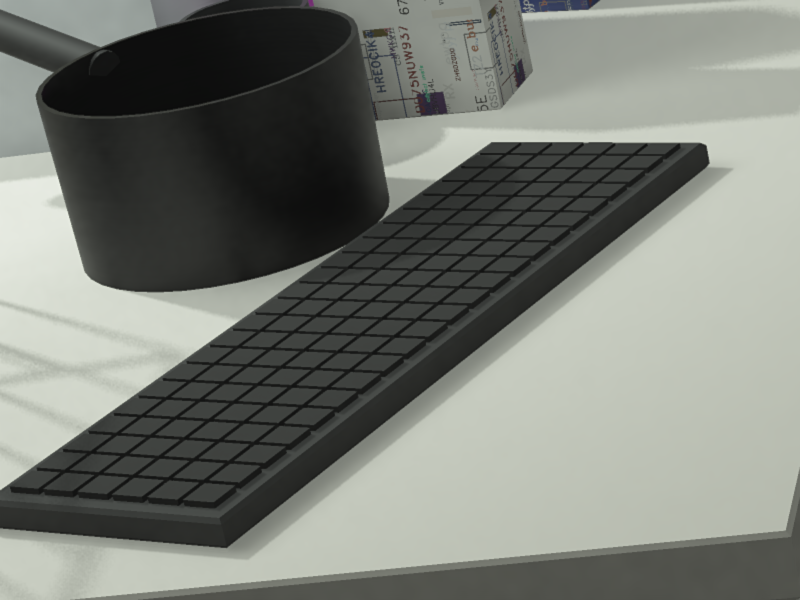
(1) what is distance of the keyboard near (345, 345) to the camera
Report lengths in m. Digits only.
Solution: 1.6
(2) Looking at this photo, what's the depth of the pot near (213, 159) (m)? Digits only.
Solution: 1.7
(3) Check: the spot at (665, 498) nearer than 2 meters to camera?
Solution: Yes
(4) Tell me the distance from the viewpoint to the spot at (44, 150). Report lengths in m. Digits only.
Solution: 2.0
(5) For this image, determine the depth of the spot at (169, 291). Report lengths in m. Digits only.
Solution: 1.7
